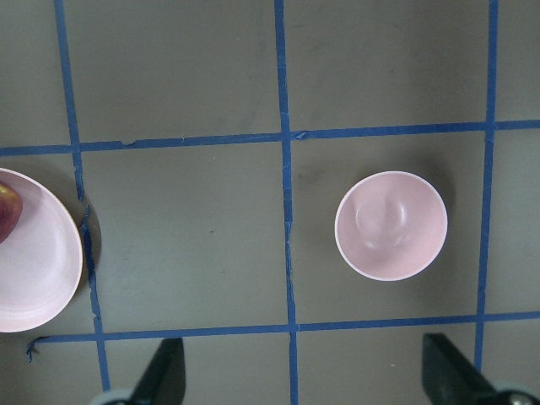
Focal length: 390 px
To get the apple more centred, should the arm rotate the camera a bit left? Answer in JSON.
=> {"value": "yes"}
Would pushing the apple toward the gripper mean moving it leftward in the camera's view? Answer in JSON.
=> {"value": "no"}
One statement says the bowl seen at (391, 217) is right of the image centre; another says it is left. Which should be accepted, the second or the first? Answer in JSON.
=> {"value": "the first"}
